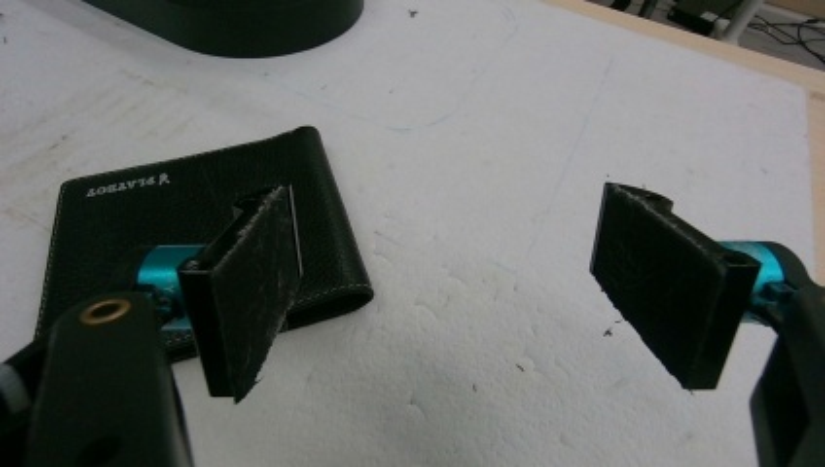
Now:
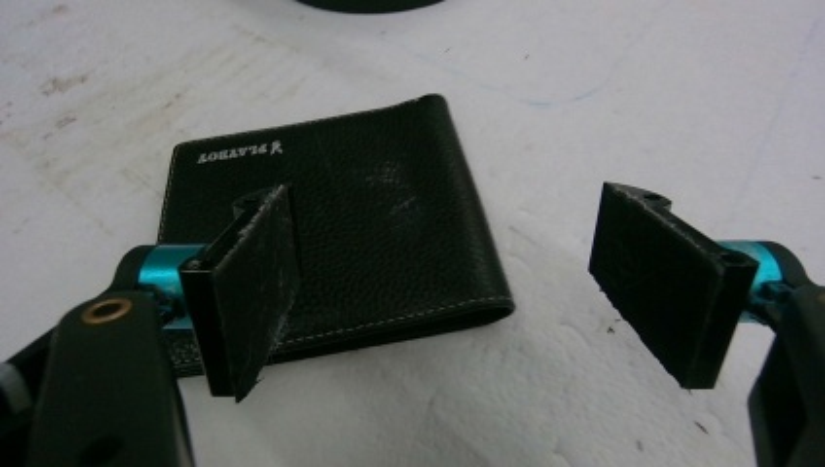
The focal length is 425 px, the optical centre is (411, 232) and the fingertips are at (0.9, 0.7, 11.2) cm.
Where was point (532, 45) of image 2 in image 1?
[396, 81]
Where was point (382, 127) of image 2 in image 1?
[261, 156]
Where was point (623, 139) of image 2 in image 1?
[468, 154]
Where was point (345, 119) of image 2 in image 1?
[227, 151]
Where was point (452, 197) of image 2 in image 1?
[320, 209]
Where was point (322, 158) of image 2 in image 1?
[207, 185]
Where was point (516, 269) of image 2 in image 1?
[380, 264]
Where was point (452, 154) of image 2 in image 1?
[320, 175]
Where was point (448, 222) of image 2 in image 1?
[316, 229]
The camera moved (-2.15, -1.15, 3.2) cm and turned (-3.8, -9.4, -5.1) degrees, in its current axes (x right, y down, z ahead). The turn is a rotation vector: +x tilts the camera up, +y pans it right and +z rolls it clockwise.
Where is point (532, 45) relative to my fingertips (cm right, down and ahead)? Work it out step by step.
Same point in image 1: (396, 81)
Lens distortion: small
With the camera's turn undone = (396, 81) rotated by (3.8, 9.4, 5.1) degrees = (482, 49)
Disparity in x = 482 - 532 = -50 px
Pixels from centre = 482 - 411 = 71 px
Depth = (focal length * move right - pixels from centre * move ahead) / disparity = (425 * (-2.15) - 71 * 3.2) / (-50) = (-913.75 - 227.2) / (-50) = -1140.95 / (-50) = 22.8 cm
Right of the camera = (x - centre x) * depth / focal length = (532 - 411) * 22.8 / 425 = 6.5 cm
Down from the camera = (y - centre y) * depth / focal length = (45 - 232) * 22.8 / 425 = -10.0 cm
From the fingertips = (right, down, depth) - fingertips = (6.5, -10.0, 22.8) - (0.9, 0.7, 11.2) = (5.6, -10.7, 11.6) cm
Would closing now pinch that exact spot? no
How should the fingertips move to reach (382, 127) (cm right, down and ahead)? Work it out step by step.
Same point in image 1: (261, 156)
Lens distortion: small
With the camera's turn undone = (261, 156) rotated by (3.8, 9.4, 5.1) degrees = (342, 121)
Disparity in x = 342 - 382 = -40 px
Pixels from centre = 342 - 411 = -69 px
Depth = (focal length * move right - pixels from centre * move ahead) / disparity = (425 * (-2.15) - (-69) * 3.2) / (-40) = (-913.75 - (-220.8)) / (-40) = -692.95 / (-40) = 17.3 cm
Right of the camera = (x - centre x) * depth / focal length = (382 - 411) * 17.3 / 425 = -1.2 cm
Down from the camera = (y - centre y) * depth / focal length = (127 - 232) * 17.3 / 425 = -4.3 cm
From the fingertips = (right, down, depth) - fingertips = (-1.2, -4.3, 17.3) - (0.9, 0.7, 11.2) = (-2.1, -5.0, 6.1) cm
Would closing now pinch that exact spot? no
